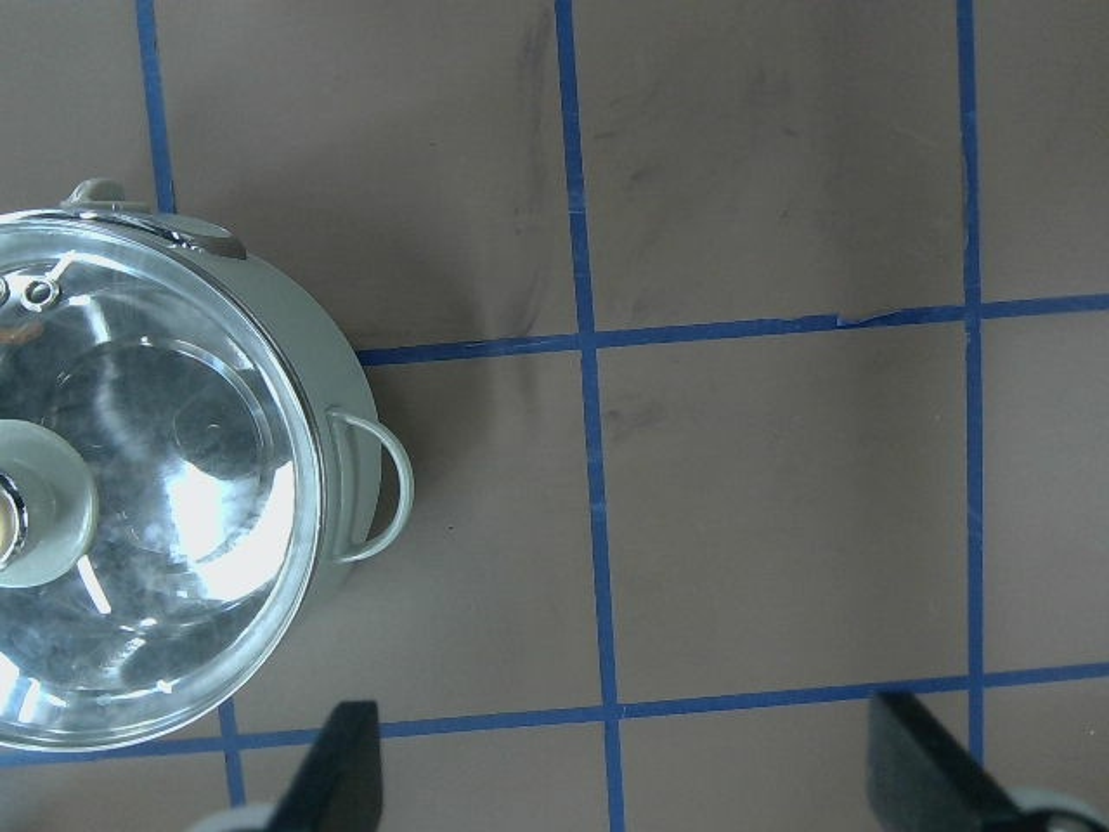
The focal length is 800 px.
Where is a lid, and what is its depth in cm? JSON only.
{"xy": [160, 463], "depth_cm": 42.1}
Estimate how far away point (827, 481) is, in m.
0.500
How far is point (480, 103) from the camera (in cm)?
46.8
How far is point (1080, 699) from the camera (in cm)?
52.1
